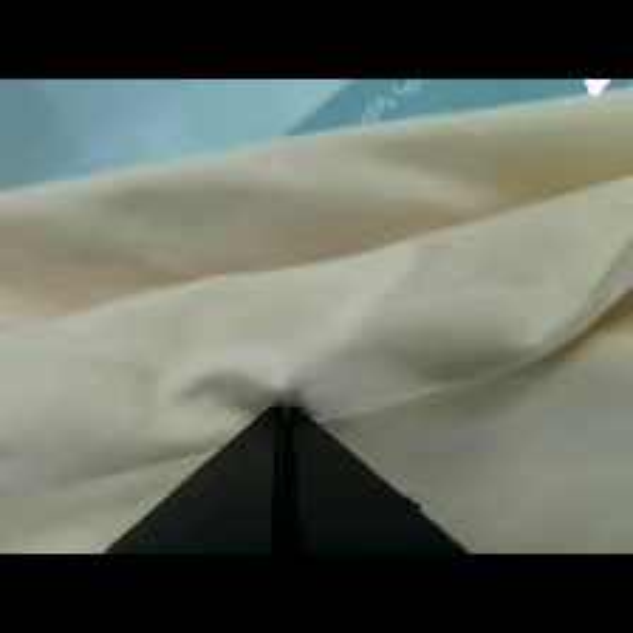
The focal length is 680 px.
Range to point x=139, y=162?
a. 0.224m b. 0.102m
a. 0.224m
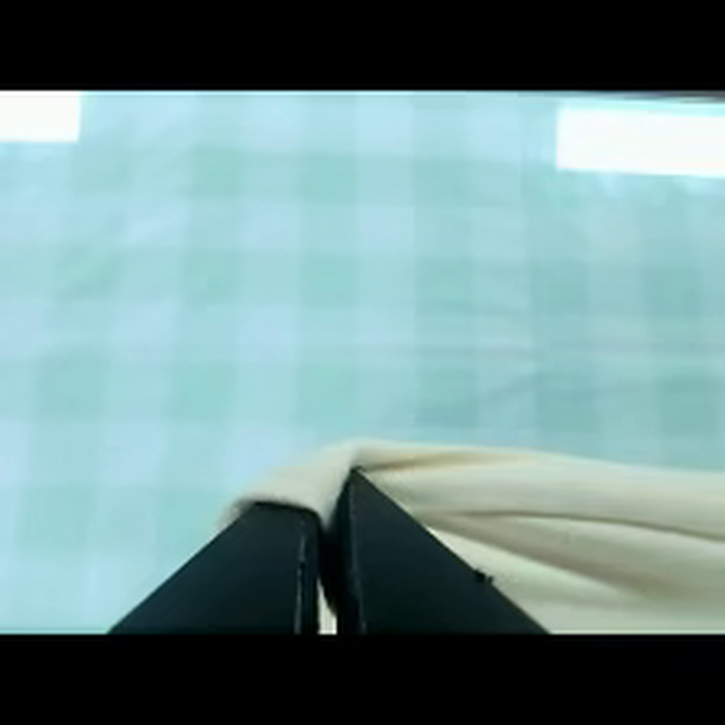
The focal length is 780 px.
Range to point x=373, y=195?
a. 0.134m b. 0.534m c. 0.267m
b. 0.534m
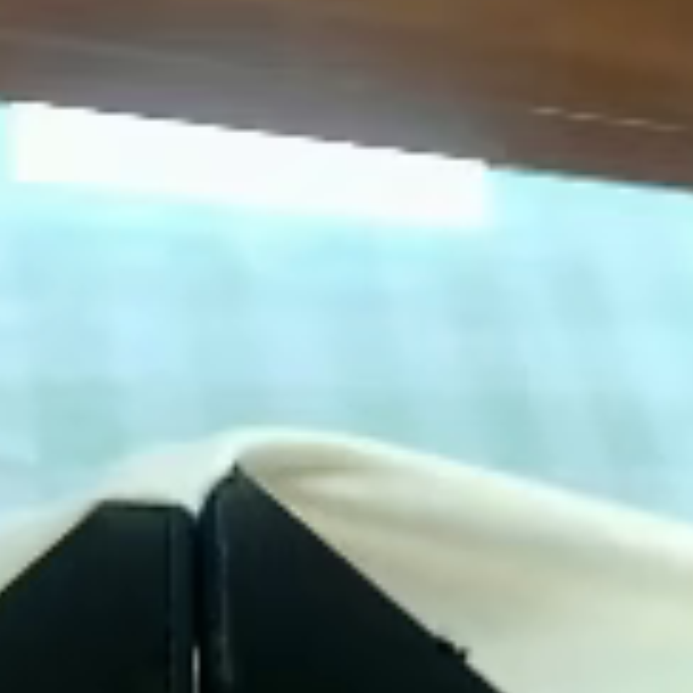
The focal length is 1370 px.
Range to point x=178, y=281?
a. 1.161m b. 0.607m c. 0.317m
b. 0.607m
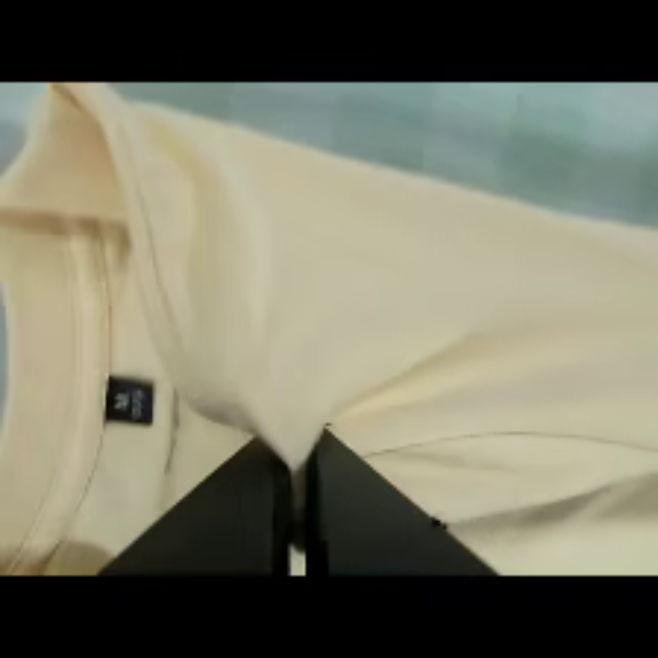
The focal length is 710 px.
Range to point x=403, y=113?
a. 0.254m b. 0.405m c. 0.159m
a. 0.254m
